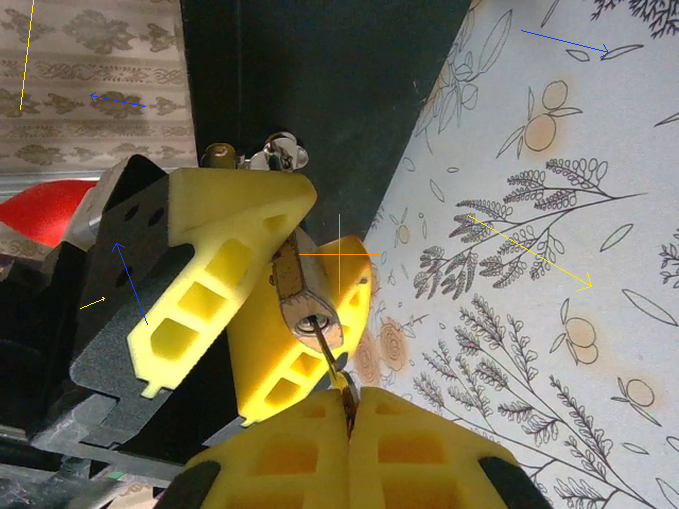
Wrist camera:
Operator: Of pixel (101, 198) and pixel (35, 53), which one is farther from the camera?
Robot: pixel (35, 53)
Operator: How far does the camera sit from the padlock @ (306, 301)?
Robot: 0.103 m
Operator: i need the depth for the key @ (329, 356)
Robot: 0.105 m
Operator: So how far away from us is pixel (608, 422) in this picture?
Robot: 0.114 m
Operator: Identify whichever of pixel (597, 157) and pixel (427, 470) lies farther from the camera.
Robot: pixel (597, 157)
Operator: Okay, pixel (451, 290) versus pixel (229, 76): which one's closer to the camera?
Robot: pixel (229, 76)
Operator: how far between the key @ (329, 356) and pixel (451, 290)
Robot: 0.086 m
